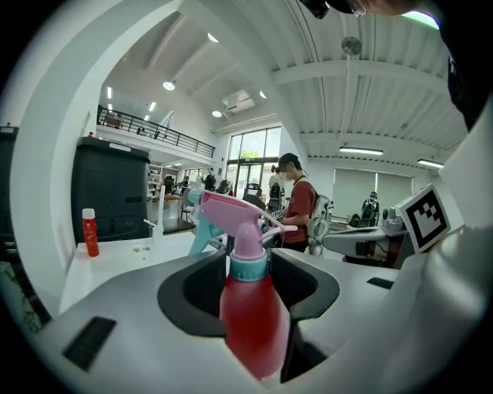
Q1. the depth at point <241, 236>? Give it in meters.
A1. 0.08

Q2. Compute the depth of point <250, 123> in camera coordinates. Give it in meters.
A2. 5.50

Q3. Do you think point <272, 148> or point <218, 145> is closer to the camera?
A3. point <272, 148>

Q4. Is it more than 9 m from the camera to point <186, 121>? True or false?
A4. False.

Q5. how far away is point <207, 112> from the camera in this shot
Give it in meters.
A5. 5.59

Q6. How far off is point <175, 141> from whoever took this picture? Give it in meters.
A6. 4.95

Q7. What's the distance between point <241, 236> and point <175, 141>? Give it in meters.
A7. 6.62

